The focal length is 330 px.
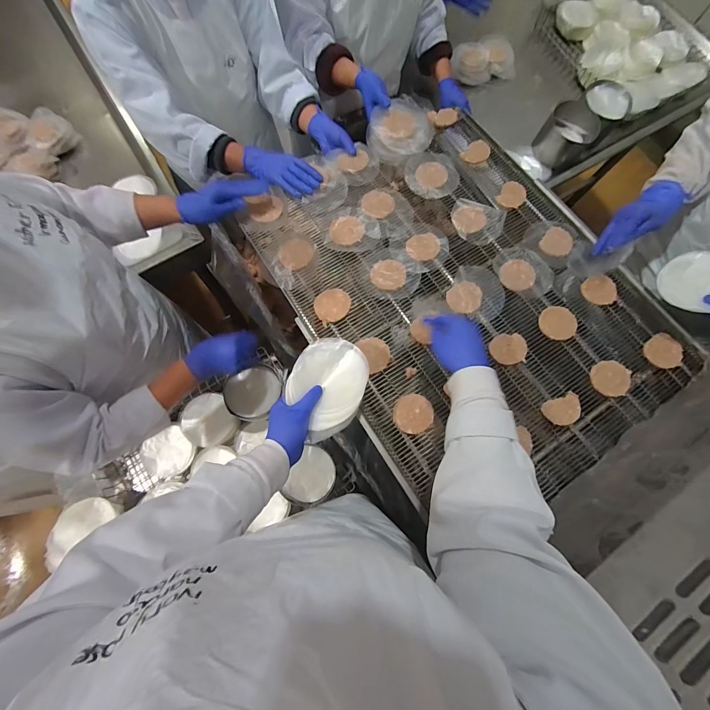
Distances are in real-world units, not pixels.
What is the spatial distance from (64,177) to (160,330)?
72.0cm

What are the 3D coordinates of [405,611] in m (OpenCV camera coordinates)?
(0.032, 0.164, 0.212)

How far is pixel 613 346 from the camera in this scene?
0.64 meters

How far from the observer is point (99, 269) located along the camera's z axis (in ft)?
1.88

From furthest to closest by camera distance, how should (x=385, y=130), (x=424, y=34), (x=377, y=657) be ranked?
(x=424, y=34)
(x=385, y=130)
(x=377, y=657)

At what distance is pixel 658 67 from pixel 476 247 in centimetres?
120.9

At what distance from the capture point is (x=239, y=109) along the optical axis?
86.4cm

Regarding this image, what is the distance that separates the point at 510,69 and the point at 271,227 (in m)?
1.04

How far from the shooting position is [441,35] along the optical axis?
3.346 feet

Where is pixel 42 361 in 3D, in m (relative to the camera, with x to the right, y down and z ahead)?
(-0.456, 0.010, 0.485)

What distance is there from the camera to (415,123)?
2.430ft

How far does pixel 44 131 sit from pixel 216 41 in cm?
61.2

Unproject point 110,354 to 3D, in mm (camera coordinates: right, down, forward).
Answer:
(-435, -1, 592)

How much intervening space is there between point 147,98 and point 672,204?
104.6cm

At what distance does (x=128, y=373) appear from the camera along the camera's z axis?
2.169 feet

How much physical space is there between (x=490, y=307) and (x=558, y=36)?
125.6 centimetres

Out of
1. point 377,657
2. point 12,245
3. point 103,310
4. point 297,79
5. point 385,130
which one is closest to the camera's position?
point 377,657

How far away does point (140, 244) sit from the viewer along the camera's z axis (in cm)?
94.1

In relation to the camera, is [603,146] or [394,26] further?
[603,146]

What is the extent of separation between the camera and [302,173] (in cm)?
71.7

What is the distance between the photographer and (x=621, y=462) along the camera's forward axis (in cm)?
49.6

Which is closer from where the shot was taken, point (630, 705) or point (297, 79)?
point (630, 705)

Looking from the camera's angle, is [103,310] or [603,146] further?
[603,146]
